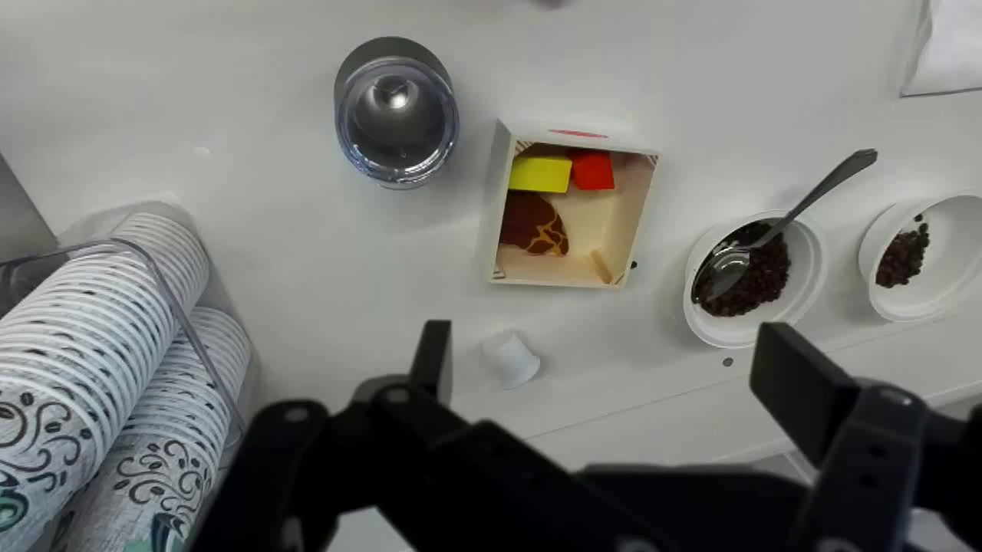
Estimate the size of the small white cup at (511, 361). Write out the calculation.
True size: about 6.1 cm
Opposite edges: (491, 335), (526, 381)
Size in pixels = sqrt((526 - 491)^2 + (381 - 335)^2) = 58 px
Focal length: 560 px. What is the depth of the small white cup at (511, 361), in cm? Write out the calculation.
Distance from the camera = focal length * true size / size in pixels = 560 * 6.1 / 58 = 58.9 cm
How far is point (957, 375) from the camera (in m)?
0.764
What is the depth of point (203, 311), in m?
0.512
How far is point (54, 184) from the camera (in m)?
0.452
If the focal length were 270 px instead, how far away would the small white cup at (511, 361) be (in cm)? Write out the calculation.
Distance from the camera = focal length * true size / size in pixels = 270 * 6.1 / 58 = 28.4 cm
